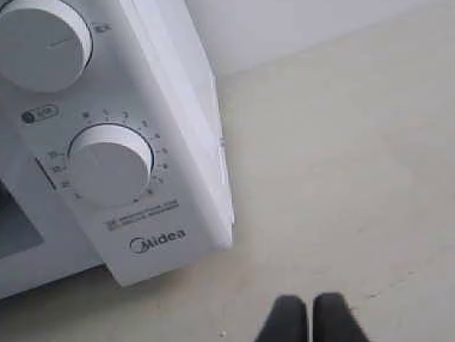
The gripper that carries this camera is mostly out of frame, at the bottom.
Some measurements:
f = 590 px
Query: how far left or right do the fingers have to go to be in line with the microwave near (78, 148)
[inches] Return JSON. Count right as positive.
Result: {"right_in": -4.8}
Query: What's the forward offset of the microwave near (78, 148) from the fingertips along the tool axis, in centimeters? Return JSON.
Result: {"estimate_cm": 20.6}
